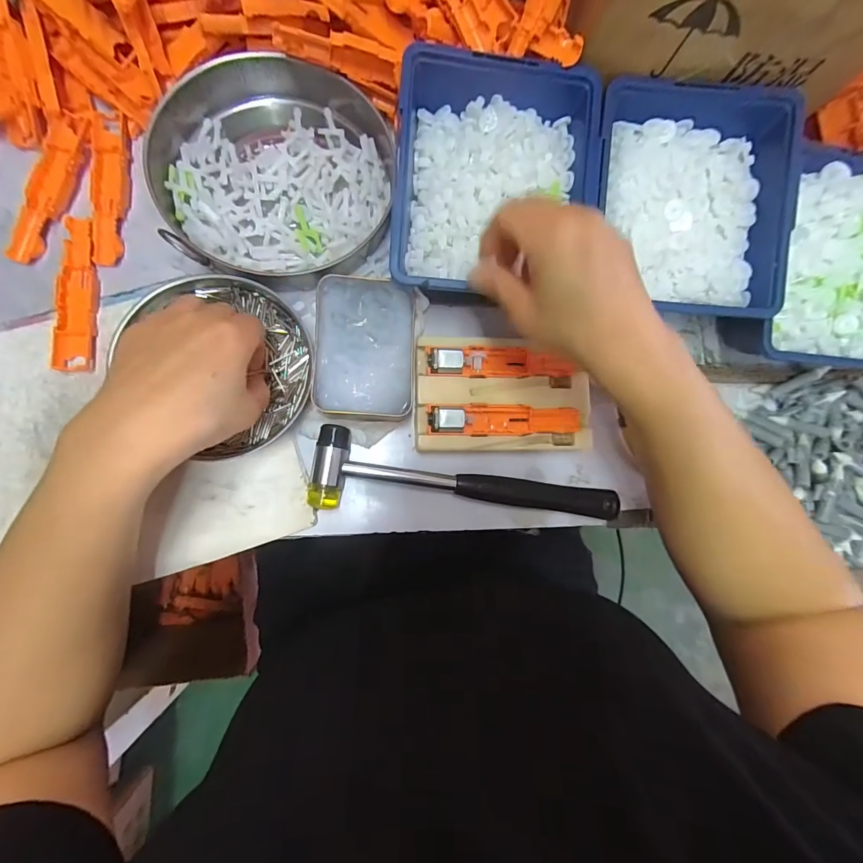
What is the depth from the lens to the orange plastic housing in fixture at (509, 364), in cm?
31.4
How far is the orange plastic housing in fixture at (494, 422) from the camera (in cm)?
30.8
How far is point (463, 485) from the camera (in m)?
0.30
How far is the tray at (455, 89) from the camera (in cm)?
31.1
